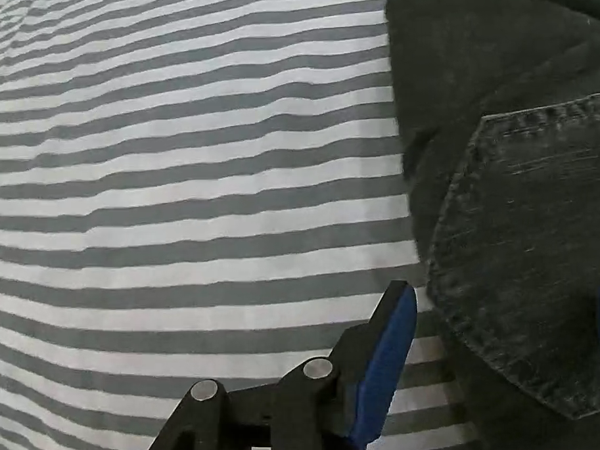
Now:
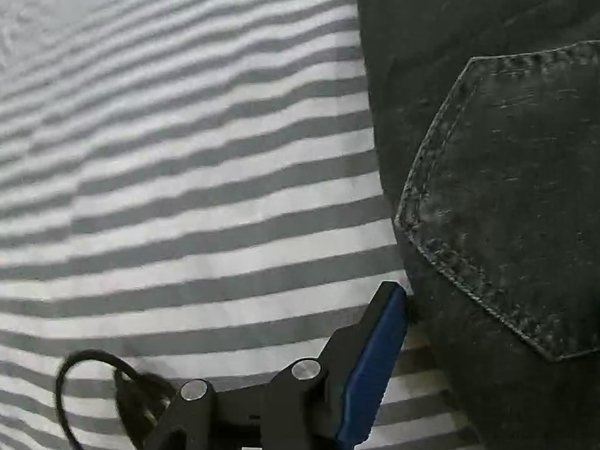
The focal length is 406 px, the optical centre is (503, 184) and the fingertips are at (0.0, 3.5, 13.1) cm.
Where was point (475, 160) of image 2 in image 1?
[493, 234]
